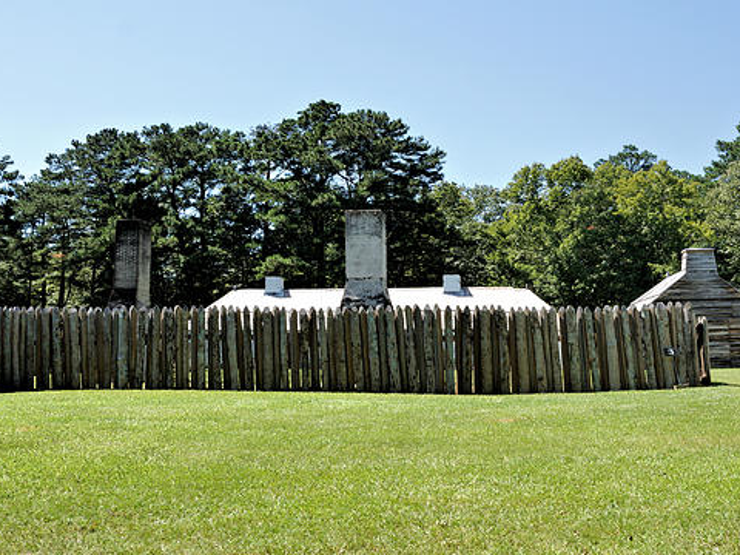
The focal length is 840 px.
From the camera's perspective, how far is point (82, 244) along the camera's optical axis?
4911 cm

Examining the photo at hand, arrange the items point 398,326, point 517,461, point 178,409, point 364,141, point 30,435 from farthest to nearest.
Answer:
point 364,141 → point 398,326 → point 178,409 → point 30,435 → point 517,461

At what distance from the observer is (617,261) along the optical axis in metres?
45.8

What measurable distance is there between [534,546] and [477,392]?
8.97 meters

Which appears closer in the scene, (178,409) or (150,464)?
(150,464)

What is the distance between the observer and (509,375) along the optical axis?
12595 mm

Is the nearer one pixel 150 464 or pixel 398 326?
pixel 150 464

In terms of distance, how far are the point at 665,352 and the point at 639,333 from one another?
21.4 inches

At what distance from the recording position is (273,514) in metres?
4.33

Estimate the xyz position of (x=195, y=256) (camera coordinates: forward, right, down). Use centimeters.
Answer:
(4764, -967, -116)

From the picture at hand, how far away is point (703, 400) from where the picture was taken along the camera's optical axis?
31.7 ft

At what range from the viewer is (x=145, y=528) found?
4.16 metres

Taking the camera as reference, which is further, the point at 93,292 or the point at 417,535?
the point at 93,292

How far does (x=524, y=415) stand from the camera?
27.4 feet

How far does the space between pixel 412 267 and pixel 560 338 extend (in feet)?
115

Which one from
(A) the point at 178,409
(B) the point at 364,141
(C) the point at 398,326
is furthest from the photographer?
(B) the point at 364,141

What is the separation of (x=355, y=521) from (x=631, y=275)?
144ft

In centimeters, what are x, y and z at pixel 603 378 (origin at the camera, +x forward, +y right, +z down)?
(1267, 360, 156)

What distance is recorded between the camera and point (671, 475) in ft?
16.2

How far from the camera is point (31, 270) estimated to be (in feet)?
174

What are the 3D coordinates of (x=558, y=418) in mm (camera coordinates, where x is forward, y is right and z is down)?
(7910, 1811, 1352)

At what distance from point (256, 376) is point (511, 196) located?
1643 inches

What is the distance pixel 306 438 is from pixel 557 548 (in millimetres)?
3435
